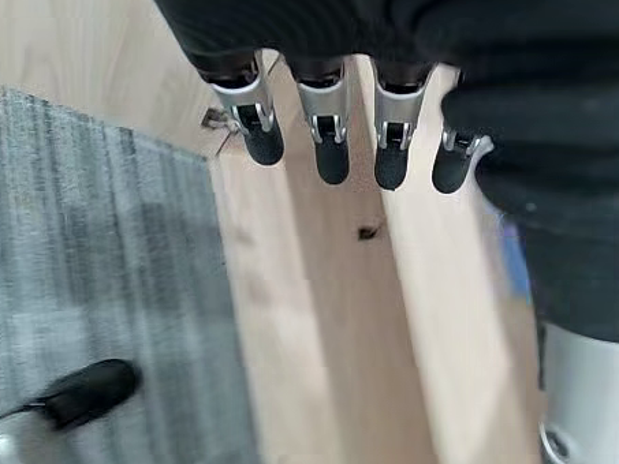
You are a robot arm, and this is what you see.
**Question:** What distance separates the point at (577,41) from the point at (201,302)? Give it in cm. Roughly is fine.
**Answer:** Roughly 68 centimetres in a straight line.

**Question:** What distance separates the point at (507,321) from the point at (145,264)? Give it in cm. Roughly is fine.
**Answer:** Roughly 52 centimetres in a straight line.

**Question:** What distance separates the point at (325,4) from the point at (55,209)? Give it in cm. Roughly is fine.
**Answer:** Roughly 65 centimetres in a straight line.

**Question:** Which is farther from the spot the photo was taken from, the point at (577,41) or the point at (325,4)?
**Answer:** The point at (325,4) sits farther back.

**Question:** Say the depth of the point at (145,264). Give it in cm. Roughly is fine.
**Answer:** Estimated at 66 centimetres.

